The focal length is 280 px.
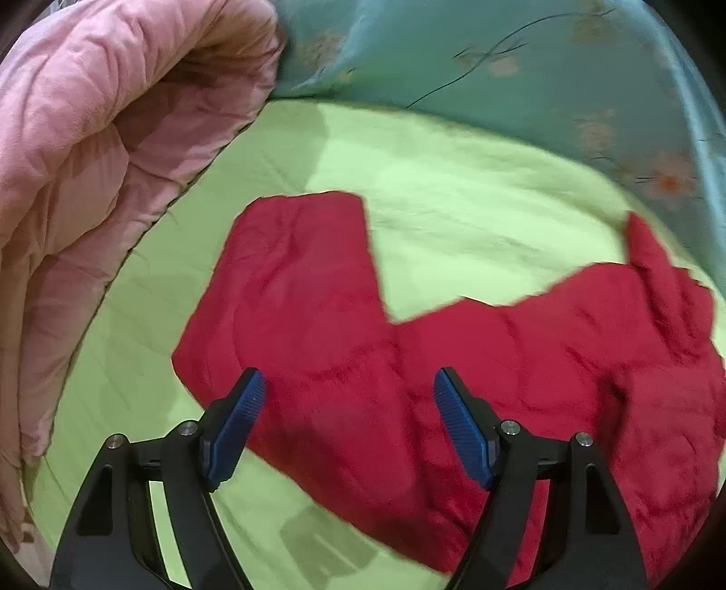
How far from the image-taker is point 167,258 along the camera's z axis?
23.2cm

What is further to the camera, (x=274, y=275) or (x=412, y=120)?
(x=412, y=120)

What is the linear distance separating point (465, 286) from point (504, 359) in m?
0.079

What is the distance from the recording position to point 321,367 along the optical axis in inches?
4.67

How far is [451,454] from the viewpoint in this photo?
0.123m

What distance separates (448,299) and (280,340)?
0.433 ft

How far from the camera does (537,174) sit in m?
0.246

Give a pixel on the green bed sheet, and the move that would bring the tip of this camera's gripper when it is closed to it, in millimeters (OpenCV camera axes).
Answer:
(453,191), offset (102, -138, 117)

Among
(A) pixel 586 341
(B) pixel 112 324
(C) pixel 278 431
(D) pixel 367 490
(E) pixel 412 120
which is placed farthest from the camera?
(E) pixel 412 120

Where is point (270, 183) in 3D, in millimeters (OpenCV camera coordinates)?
(-81, -116, 263)

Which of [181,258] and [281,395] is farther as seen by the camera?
[181,258]

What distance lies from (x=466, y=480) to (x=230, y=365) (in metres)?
0.139

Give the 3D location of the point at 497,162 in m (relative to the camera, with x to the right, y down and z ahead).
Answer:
(0.165, -0.151, 0.257)

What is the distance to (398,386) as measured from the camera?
11.2 centimetres

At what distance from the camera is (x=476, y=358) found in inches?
5.82

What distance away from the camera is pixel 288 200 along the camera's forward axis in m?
0.203

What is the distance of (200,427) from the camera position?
7.2cm

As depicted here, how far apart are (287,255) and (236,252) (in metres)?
0.043
